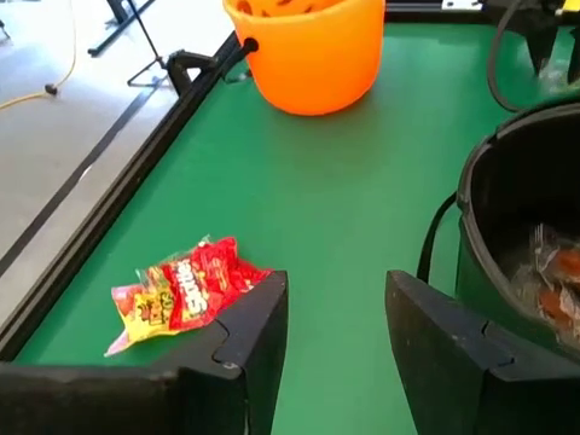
From the camera's point of view, which is nearer: the spot at [320, 117] or the spot at [70, 81]? The spot at [320, 117] is in front.
Please compare the spot at [419, 108] and the spot at [52, 179] and say which is nearer to the camera. The spot at [419, 108].
Please tell me the depth of the spot at [445, 308] as seen from the camera. (Unit: millimetres) I'd say 77 millimeters.
Let me know the depth of the spot at [359, 58]. (Unit: millimetres) Roughly 405 millimeters from the viewpoint.
Please tell me the depth of the spot at [177, 143] as seen from the camera. (Unit: millimetres) Maybe 481 millimeters.
Estimate the distance that separates the spot at [320, 117] and the spot at [70, 81]. (Unit: millimetres) roughly 2378 millimeters
